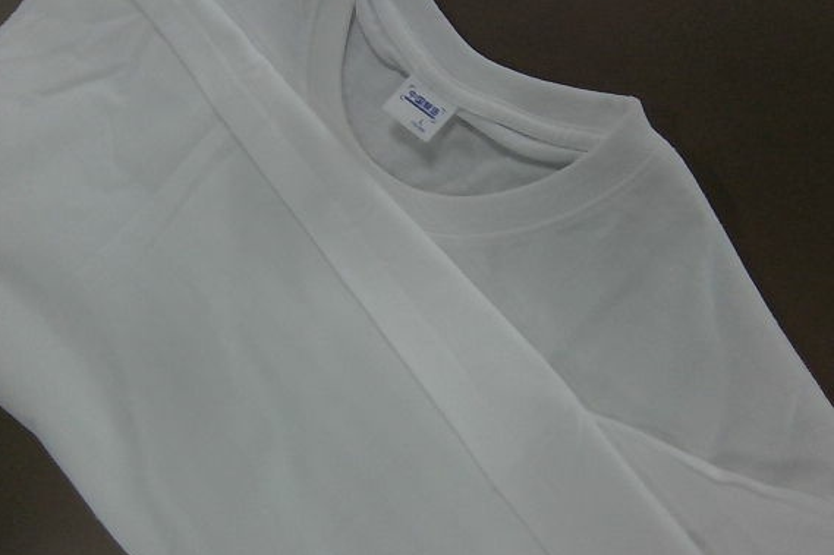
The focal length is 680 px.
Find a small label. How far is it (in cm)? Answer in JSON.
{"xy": [415, 106], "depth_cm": 32.7}
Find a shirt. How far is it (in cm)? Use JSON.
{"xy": [327, 346], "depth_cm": 32.2}
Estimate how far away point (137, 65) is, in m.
0.374
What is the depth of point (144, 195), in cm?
36.4
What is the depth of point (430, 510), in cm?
30.0
